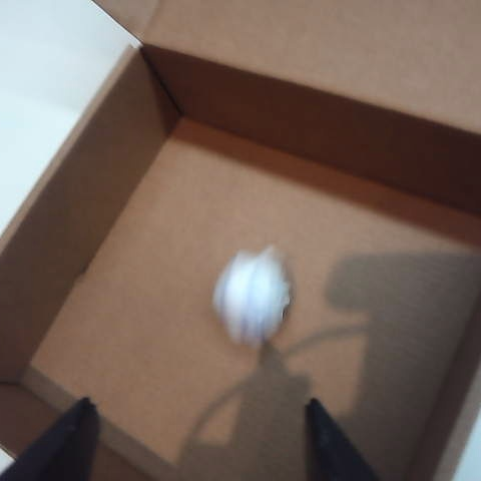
[request] How far do the arm's fingertips sit from the box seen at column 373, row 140, in centimetres? Digits only.
[reply] 16.1
[request] How far away from the fingertips is the paper ball, in centimetres? Digits only.
[reply] 11.2
